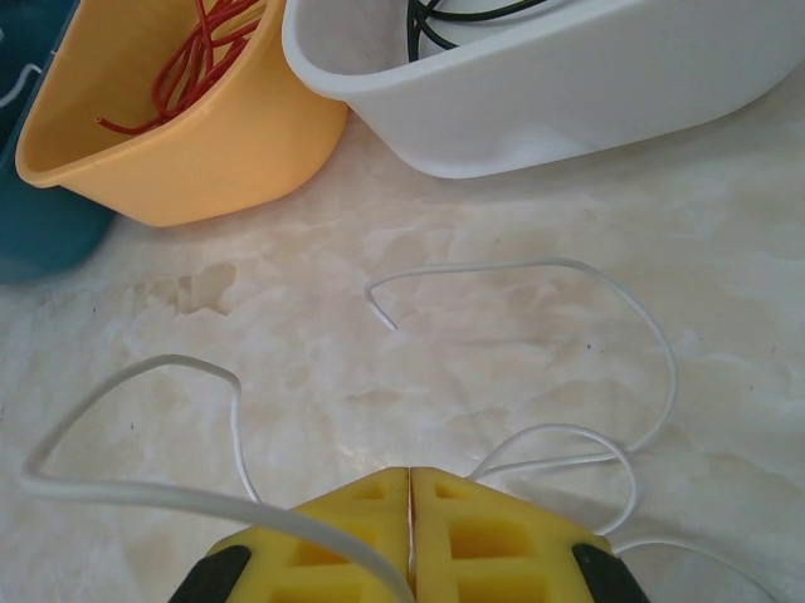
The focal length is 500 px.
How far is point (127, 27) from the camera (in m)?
0.29
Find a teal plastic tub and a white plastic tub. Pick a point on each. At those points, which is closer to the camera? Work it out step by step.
Teal plastic tub: at (52, 226), depth ≈ 26.5 cm
White plastic tub: at (591, 76), depth ≈ 12.1 cm
Depths: 12.1 < 26.5
Closer to the camera: white plastic tub
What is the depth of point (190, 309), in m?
0.23
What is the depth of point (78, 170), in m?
0.19
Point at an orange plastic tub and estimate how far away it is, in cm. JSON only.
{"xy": [258, 135], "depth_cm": 18.7}
